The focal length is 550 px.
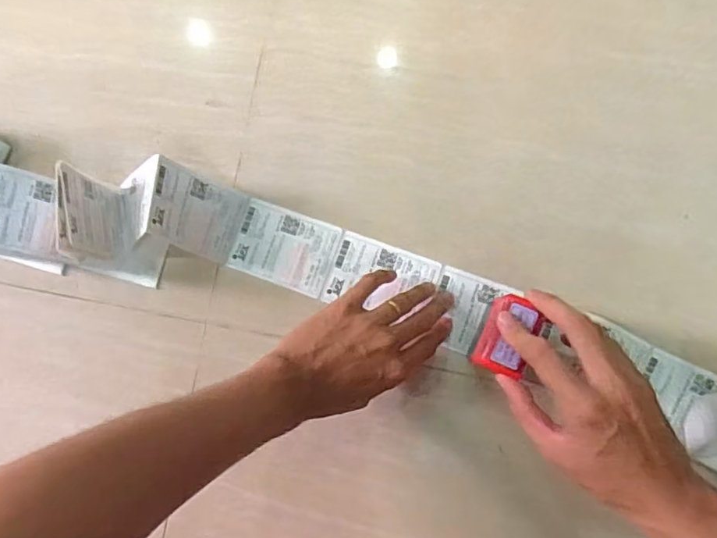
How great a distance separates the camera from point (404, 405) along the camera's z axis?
538 mm

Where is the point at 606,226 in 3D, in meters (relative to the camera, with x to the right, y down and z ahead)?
(0.235, -0.041, 0.555)

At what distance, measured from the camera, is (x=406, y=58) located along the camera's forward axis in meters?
0.564

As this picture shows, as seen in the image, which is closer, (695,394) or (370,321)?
(370,321)

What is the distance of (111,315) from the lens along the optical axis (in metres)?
0.548

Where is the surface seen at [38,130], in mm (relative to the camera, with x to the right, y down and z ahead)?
(-345, -150, 561)

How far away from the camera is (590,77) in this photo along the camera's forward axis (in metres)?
0.565

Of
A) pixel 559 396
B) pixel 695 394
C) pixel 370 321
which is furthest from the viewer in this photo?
pixel 695 394

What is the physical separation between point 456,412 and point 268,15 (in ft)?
1.464

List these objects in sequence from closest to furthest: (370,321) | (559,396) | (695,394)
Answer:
(559,396)
(370,321)
(695,394)

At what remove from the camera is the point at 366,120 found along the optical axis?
0.564 metres

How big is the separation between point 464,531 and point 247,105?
47.1 cm

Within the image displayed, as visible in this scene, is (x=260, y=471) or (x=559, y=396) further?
(x=260, y=471)

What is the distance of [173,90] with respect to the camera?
568 mm

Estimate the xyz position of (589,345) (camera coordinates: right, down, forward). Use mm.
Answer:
(164, 55, 415)

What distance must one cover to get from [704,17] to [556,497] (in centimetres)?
48.4

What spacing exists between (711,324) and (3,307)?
2.287ft

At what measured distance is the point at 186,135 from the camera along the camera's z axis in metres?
0.563

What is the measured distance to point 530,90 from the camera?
0.564 metres

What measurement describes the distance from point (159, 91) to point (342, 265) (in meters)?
0.269

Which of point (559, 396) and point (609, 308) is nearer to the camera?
point (559, 396)

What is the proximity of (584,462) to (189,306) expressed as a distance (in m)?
0.374

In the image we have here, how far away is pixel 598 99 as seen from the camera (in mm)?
562
